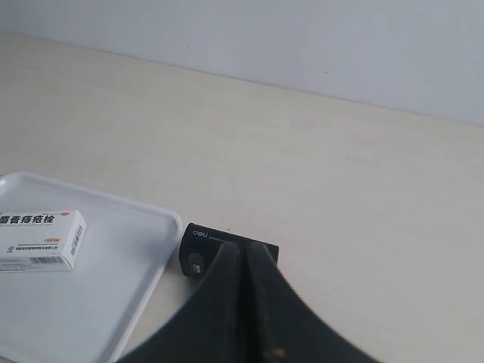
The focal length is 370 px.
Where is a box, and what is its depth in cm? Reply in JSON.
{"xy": [39, 240], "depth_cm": 39.5}
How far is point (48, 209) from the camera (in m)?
0.466
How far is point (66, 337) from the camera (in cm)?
35.6
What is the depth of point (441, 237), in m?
0.435
